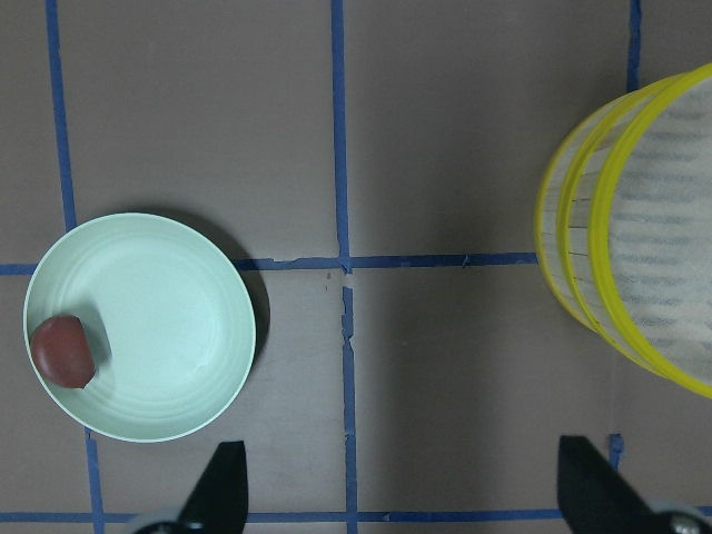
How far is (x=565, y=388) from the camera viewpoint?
18.41 inches

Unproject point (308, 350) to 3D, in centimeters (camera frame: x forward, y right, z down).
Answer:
(46.8, -4.6, 7.4)

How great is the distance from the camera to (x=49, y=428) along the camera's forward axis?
48.2 cm

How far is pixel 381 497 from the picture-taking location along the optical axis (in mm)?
484

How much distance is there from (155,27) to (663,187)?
16.48 inches

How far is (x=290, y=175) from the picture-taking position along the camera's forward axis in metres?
0.448

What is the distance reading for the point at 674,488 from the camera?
47.8 cm

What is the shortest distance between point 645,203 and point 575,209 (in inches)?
1.83

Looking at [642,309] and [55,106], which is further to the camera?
[55,106]

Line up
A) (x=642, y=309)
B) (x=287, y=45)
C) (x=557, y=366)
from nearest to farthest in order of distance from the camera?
1. (x=642, y=309)
2. (x=287, y=45)
3. (x=557, y=366)

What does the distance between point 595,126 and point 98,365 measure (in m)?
0.465

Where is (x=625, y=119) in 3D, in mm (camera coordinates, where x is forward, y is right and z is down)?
(350, 181, -102)

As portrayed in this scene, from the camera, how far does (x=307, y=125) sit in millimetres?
443

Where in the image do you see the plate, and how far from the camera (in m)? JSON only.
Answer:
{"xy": [168, 333], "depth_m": 0.464}

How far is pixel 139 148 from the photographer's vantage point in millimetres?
448

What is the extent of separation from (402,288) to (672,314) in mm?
207

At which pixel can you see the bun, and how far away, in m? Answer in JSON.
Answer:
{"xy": [65, 350], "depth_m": 0.430}

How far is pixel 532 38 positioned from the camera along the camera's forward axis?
43.0 centimetres
